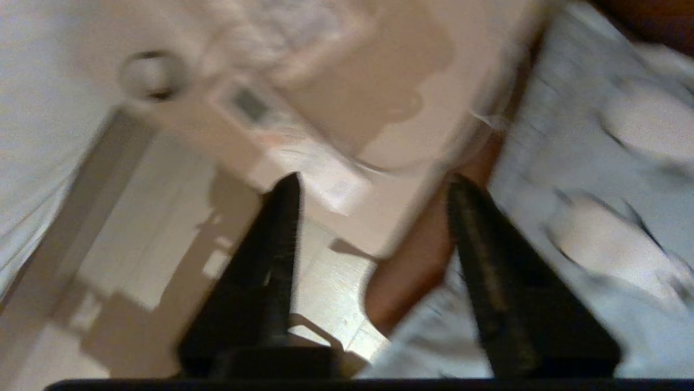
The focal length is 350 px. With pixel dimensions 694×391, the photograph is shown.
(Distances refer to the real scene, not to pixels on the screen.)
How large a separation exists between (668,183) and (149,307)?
111.4 centimetres

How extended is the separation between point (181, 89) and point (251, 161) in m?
0.127

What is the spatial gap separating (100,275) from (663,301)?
1147mm

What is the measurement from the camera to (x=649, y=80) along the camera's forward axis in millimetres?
416

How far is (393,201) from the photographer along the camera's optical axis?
42.1cm

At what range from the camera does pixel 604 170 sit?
0.422 metres

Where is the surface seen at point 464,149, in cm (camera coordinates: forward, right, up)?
(42.0, 14.4, 5.7)

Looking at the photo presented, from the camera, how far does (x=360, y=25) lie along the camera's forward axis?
16.28 inches

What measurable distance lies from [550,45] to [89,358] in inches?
50.18

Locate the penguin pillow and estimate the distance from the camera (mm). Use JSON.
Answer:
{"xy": [596, 178], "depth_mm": 423}

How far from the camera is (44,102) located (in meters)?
0.454

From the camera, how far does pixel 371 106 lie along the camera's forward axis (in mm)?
414

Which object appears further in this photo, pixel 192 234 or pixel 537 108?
pixel 192 234

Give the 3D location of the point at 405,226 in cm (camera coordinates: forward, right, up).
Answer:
(43.0, 7.4, -3.8)

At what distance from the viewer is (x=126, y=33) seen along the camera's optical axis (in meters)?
0.431

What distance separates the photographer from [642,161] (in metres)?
0.421

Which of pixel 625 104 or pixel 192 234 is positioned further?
pixel 192 234
